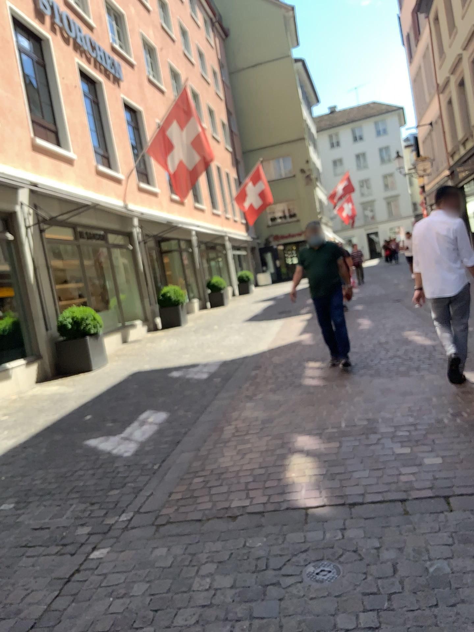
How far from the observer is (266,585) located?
7.18 ft

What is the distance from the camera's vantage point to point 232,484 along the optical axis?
3.31 m

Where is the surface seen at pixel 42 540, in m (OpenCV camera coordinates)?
(-1.10, 1.27, 3.00)

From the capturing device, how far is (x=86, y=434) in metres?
4.98

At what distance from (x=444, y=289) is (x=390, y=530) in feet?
8.41

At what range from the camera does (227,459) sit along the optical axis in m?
3.76

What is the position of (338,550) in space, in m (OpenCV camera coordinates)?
(0.44, 1.04, 2.35)

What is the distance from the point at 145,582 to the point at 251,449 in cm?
159

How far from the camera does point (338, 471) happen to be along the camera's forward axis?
3189 mm

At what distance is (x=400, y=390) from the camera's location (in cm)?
462

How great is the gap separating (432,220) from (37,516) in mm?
3756

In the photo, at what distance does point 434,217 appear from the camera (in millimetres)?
4508

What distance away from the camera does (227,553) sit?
2504 mm

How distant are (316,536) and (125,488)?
4.95ft

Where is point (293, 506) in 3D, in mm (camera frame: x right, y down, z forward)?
(300, 1029, 2869)

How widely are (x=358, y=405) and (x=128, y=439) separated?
77.9 inches

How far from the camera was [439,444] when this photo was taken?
3336 mm
